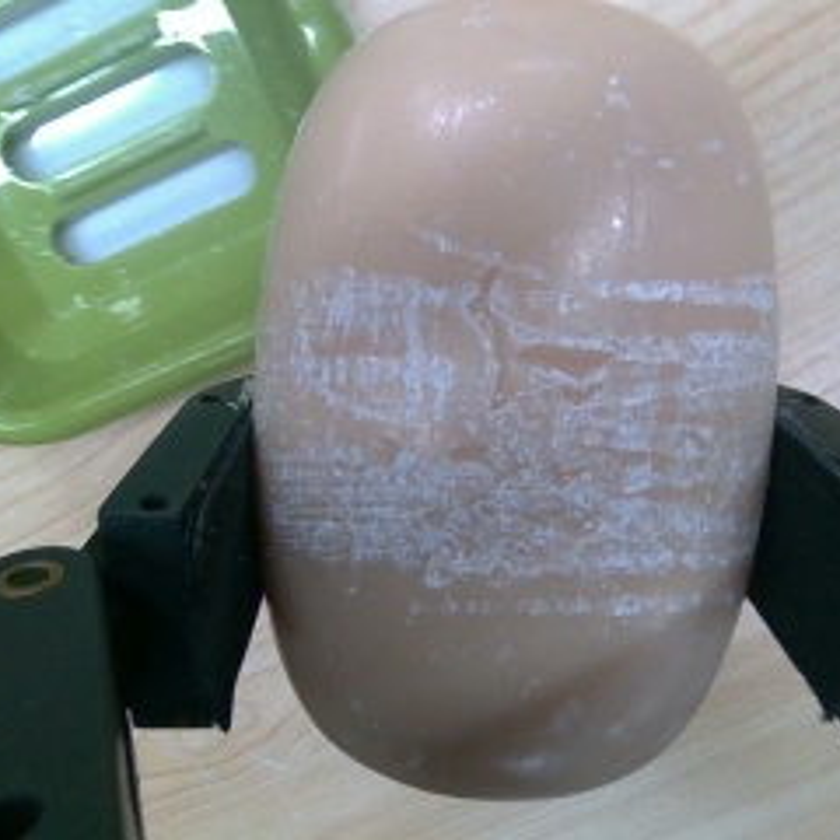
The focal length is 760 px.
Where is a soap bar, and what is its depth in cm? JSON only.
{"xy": [516, 344], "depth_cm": 6.5}
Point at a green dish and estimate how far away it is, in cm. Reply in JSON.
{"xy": [47, 320], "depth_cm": 15.0}
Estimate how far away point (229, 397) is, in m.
0.087
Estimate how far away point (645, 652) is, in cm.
7.4
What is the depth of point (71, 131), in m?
0.142
